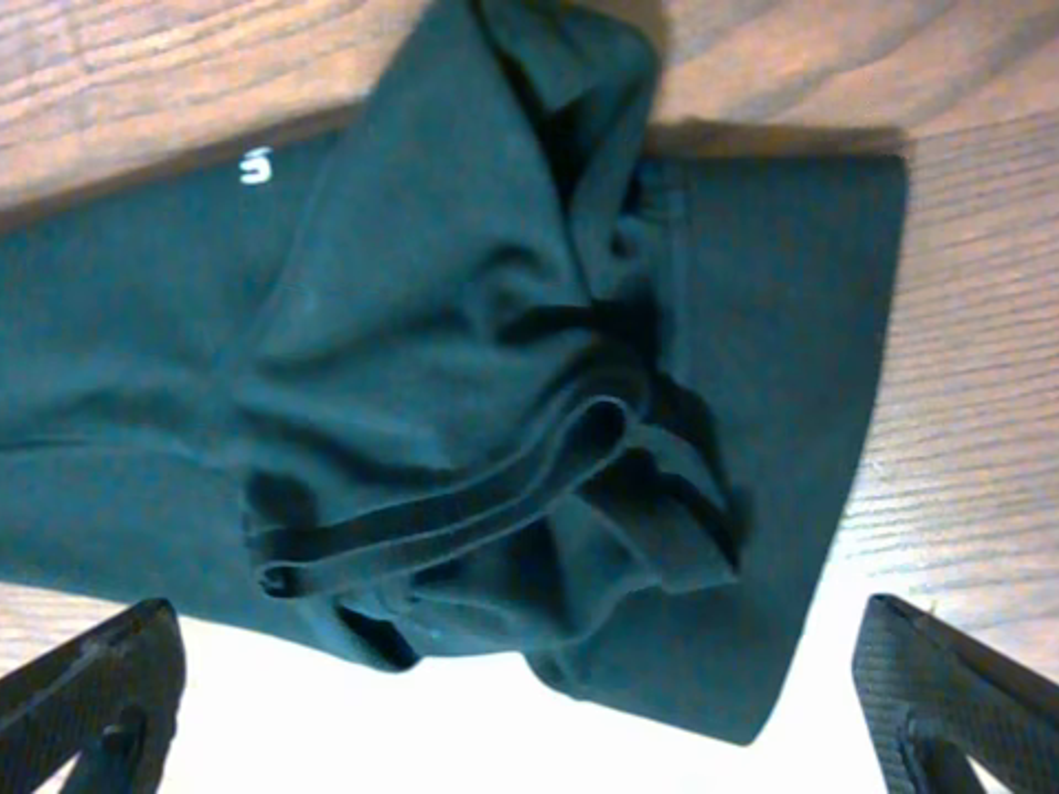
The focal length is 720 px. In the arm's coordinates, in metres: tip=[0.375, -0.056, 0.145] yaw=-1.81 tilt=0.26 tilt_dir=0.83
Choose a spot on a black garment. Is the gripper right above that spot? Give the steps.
Black garment: pixel (493, 342)
Going straight down, the gripper lands at: (618, 379)
Gap right in the picture ≈ -0.042 m
Gap up in the picture ≈ 0.008 m
Picture right, in the arm's axes = (cos(yaw), sin(yaw)) = (cos(-1.81), sin(-1.81)) = (-0.237, -0.972)
Picture up, in the arm's axes = (-sin(yaw), cos(yaw)) = (0.972, -0.237)
Move = gap right · picture right + gap up · picture up = -0.042 · (-0.237, -0.972) + 0.008 · (0.972, -0.237) = (0.018, 0.039) m
New position = tip + move = (0.375, -0.056) + (0.018, 0.039) = (0.393, -0.017) m
Length of the move = √(0.018² + 0.039²) = 0.043 m
Lined up (within 0.02 m)? 0.043 ≥ 0.02, so no
